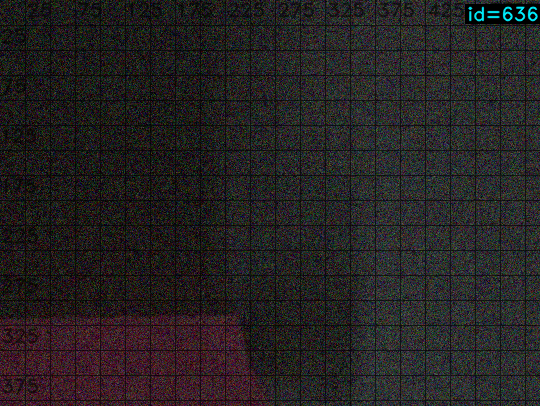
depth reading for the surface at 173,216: 6.6 inches
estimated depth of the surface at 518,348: 7.1 inches
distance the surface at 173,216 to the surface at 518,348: 3.2 inches
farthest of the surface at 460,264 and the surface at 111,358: the surface at 460,264
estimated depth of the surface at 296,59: 6.6 inches
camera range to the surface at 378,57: 6.7 inches
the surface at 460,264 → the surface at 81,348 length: 3.3 inches
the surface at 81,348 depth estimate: 5.8 inches
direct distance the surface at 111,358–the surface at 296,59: 2.9 inches
